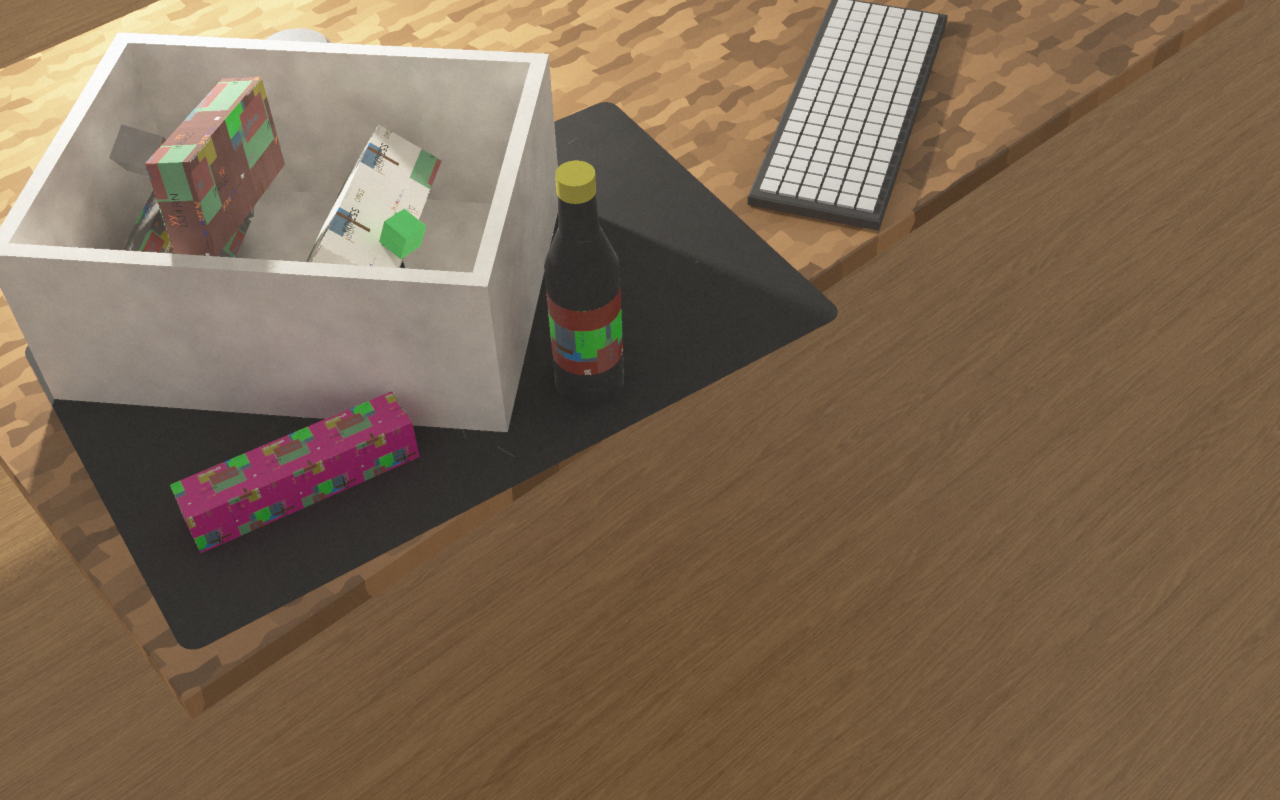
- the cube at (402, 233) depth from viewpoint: 119 centimetres
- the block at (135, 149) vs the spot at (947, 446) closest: the block at (135, 149)
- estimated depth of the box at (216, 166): 115 centimetres
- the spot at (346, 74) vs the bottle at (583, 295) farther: the spot at (346, 74)
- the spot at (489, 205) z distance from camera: 141 centimetres
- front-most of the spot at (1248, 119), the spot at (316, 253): the spot at (316, 253)
